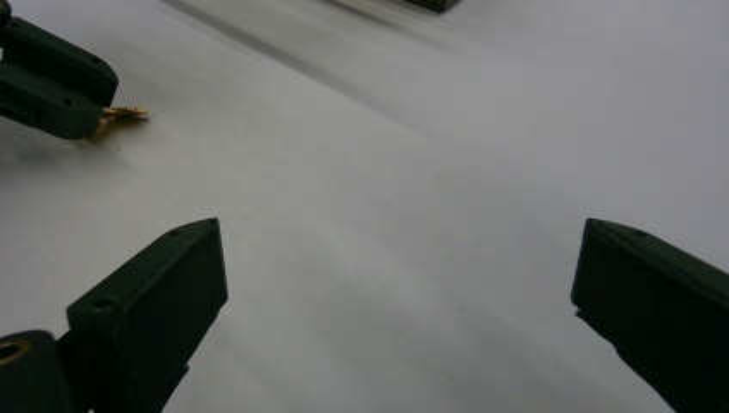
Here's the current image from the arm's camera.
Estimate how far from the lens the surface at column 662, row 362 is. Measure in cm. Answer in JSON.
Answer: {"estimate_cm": 6.7}
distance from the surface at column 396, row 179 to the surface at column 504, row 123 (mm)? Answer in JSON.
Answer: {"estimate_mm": 66}
